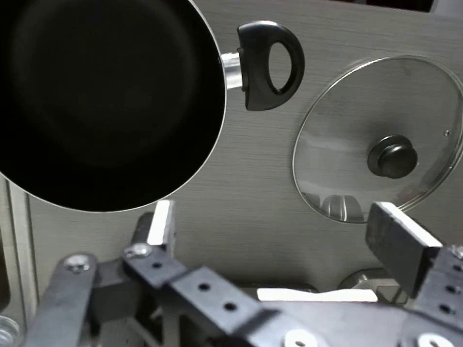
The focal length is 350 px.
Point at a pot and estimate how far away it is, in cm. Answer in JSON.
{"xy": [91, 80], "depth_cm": 41.1}
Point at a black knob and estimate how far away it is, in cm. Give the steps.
Position in the image: (391, 158)
Endpoints: (381, 139), (401, 177)
Span in the image = √((401 − 381)² + (177 − 139)²) = 43 px
Real span ≈ 5.8 cm
Distance from the camera = focal length × real span / span in the image = 350 × 5.8 / 43 = 47.2 cm
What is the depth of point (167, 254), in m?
0.115
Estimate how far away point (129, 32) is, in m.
0.390
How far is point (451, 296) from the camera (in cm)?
8.9
